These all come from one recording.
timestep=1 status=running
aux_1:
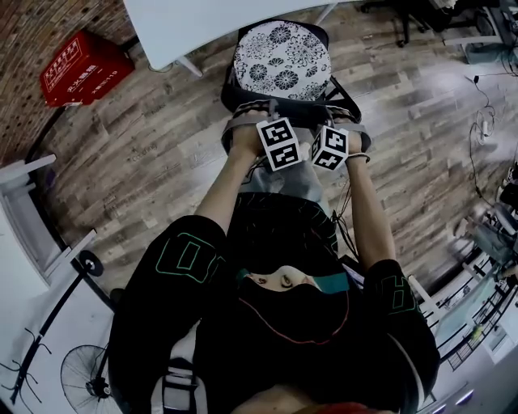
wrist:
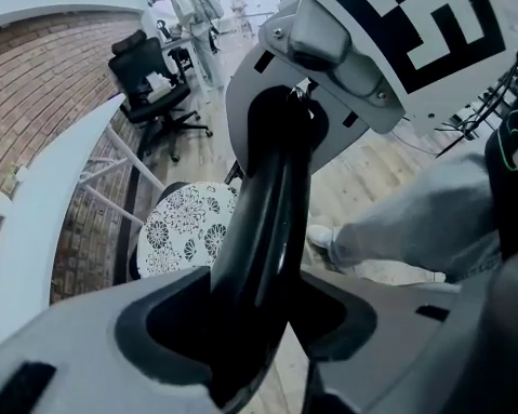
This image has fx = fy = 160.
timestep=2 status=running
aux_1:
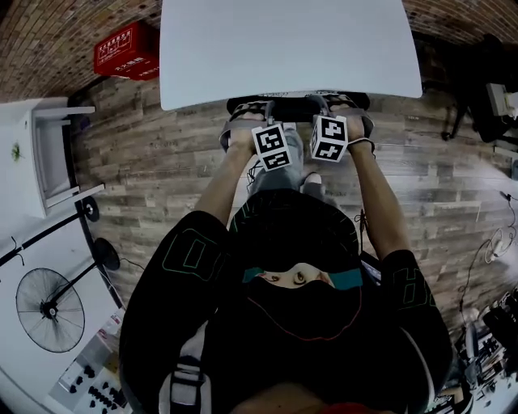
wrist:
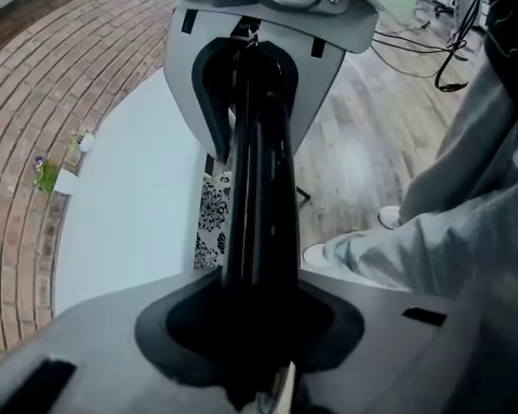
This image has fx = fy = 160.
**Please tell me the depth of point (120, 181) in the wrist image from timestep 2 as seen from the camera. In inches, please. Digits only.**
7.2

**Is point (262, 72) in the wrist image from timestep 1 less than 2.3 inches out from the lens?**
No

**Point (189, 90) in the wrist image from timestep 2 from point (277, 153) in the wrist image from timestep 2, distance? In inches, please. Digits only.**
2.9

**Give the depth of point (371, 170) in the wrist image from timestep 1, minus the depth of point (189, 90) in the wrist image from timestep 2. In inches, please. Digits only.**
37.6

